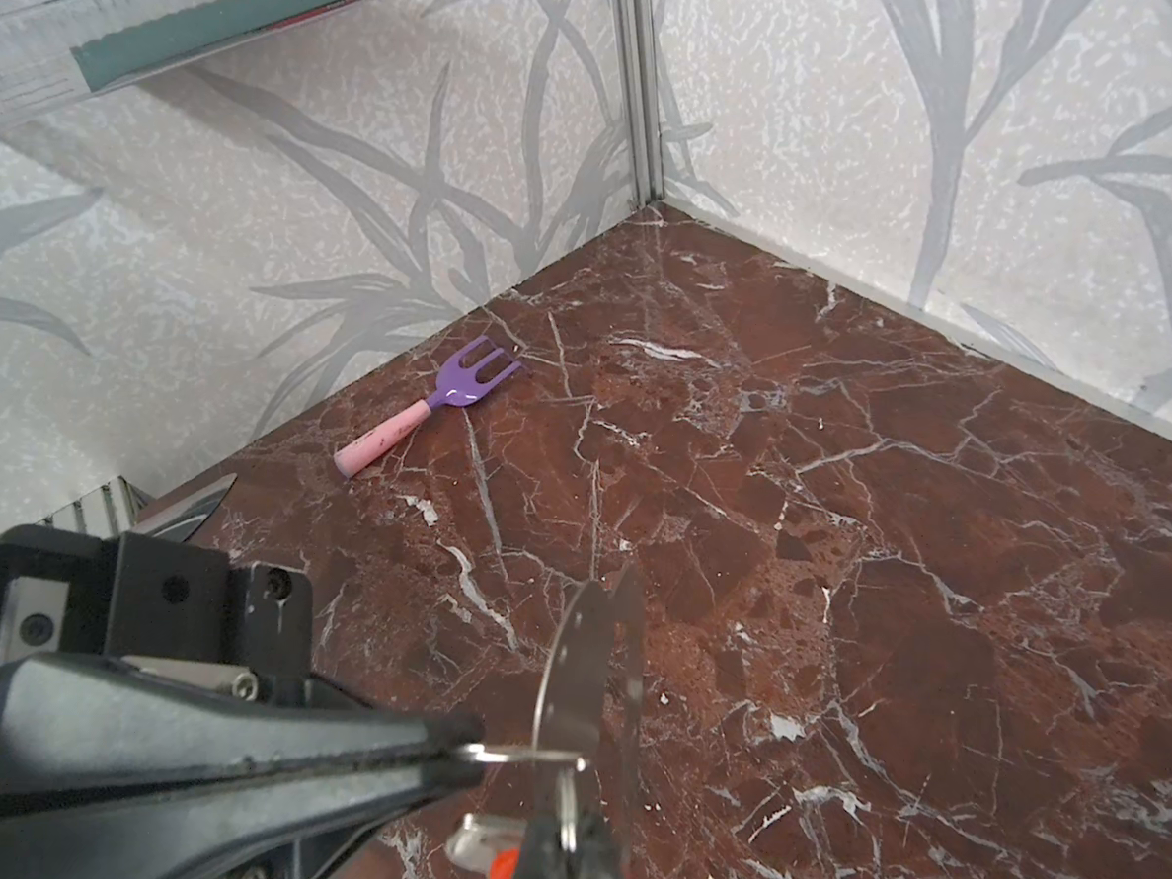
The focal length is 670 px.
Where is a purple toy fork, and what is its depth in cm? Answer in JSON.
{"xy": [460, 390], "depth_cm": 67.5}
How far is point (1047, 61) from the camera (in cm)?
48.8
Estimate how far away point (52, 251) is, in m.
0.60
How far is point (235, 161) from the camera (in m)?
0.64
